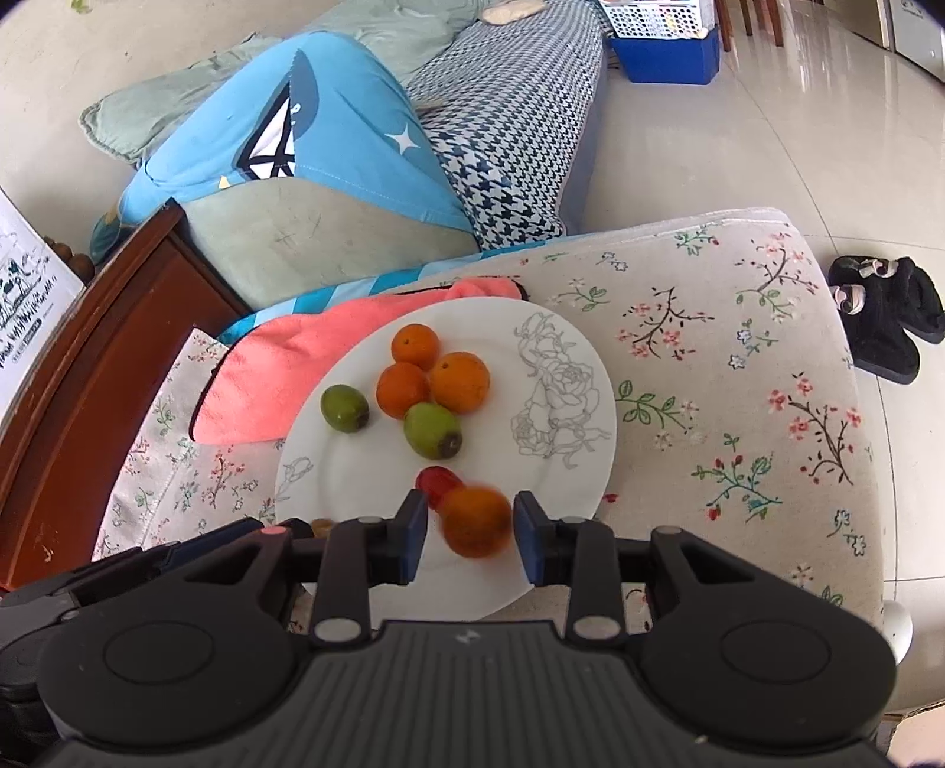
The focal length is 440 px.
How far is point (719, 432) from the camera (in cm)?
18.4
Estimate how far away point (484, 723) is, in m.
0.039
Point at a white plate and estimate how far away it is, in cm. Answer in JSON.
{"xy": [546, 371], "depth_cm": 23.3}
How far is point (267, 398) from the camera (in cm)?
31.3
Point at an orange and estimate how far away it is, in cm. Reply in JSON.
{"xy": [458, 377], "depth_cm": 23.1}
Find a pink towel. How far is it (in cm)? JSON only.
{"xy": [254, 398], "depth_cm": 32.2}
